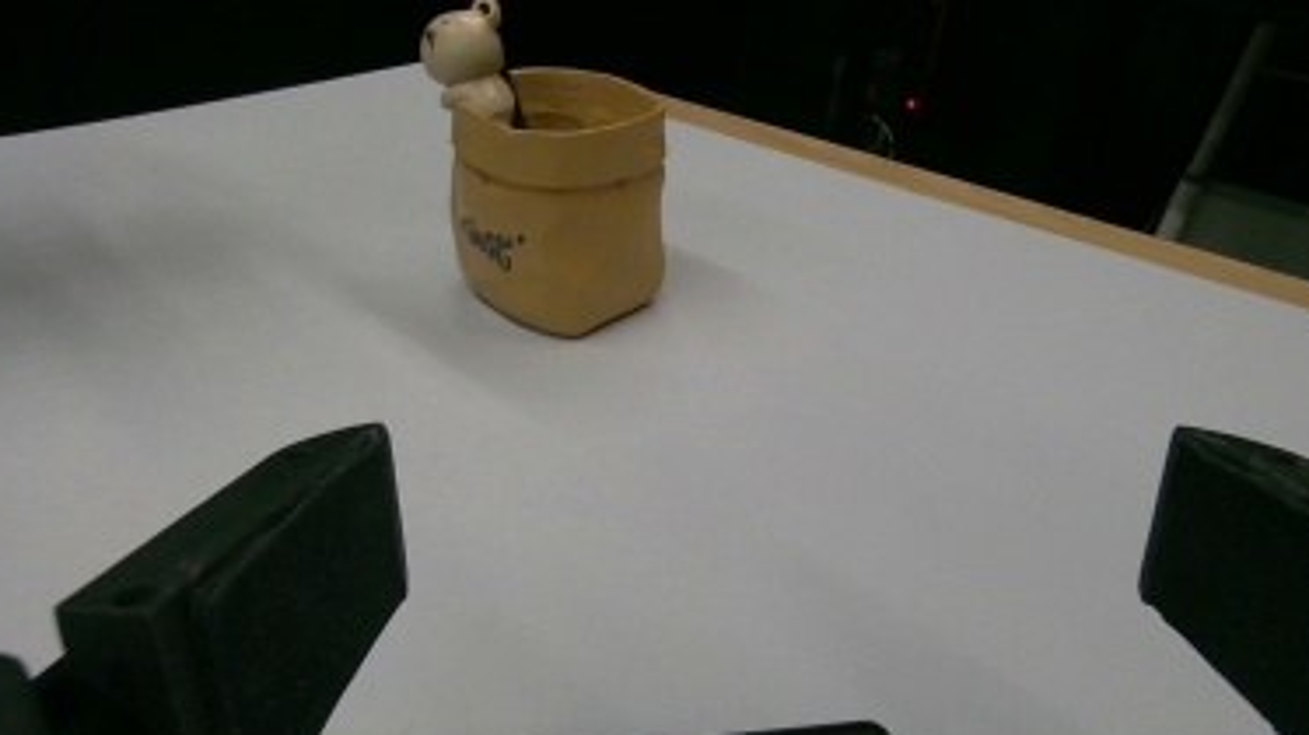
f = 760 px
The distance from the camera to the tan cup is 249 mm.
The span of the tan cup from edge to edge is 75 mm.
